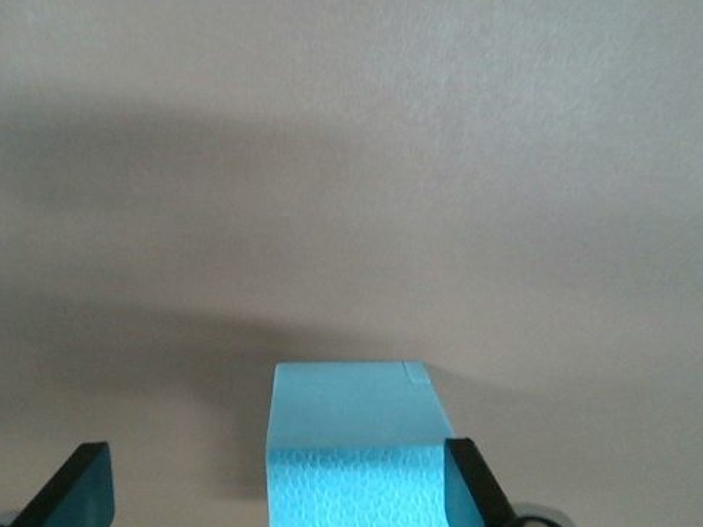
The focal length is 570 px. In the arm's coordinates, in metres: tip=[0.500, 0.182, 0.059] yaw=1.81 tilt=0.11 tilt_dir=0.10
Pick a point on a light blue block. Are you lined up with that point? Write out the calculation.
Light blue block: at (355, 475)
Going straight down, the gripper lands at: (280, 445)
Offset right in the picture ≈ 0.021 m
Offset up in the picture ≈ -0.006 m
Picture right, in the arm's axes = (cos(yaw), sin(yaw)) = (cos(1.81), sin(1.81)) = (-0.237, 0.972)
Picture up, in the arm's axes = (-sin(yaw), cos(yaw)) = (-0.972, -0.237)
Move = offset right × picture right + offset up × picture up = 0.021 × (-0.237, 0.972) + (-0.006) × (-0.972, -0.237) = (0.001, 0.022) m
New position = tip + move = (0.500, 0.182) + (0.001, 0.022) = (0.501, 0.204) m
Distance to move = √(0.001² + 0.022²) = 0.022 m
Lined up (within 0.02 m)? 0.022 ≥ 0.02, so no
